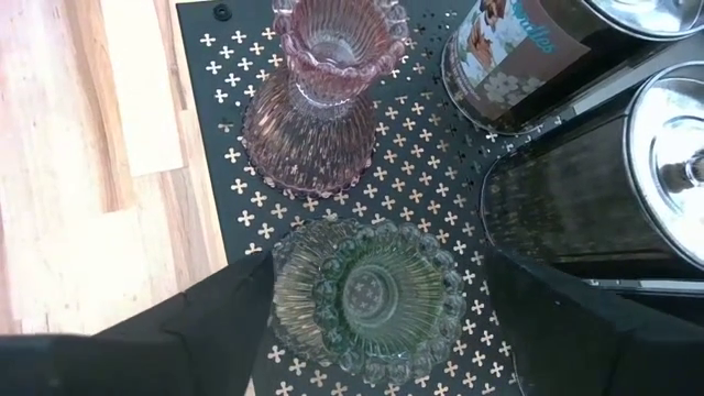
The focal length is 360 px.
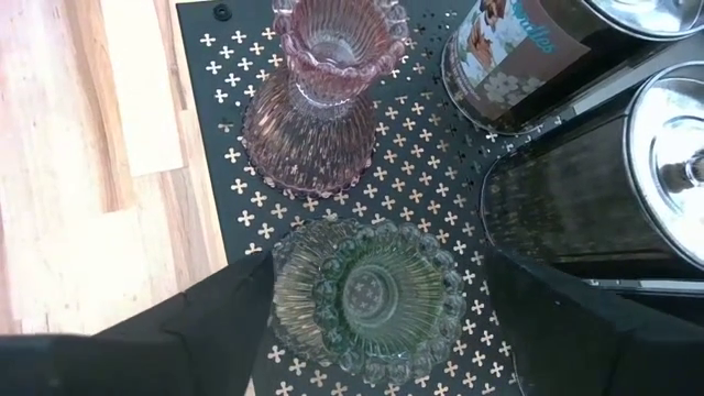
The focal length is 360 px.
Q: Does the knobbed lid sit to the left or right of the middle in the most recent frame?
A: right
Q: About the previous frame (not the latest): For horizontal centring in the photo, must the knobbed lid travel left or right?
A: left
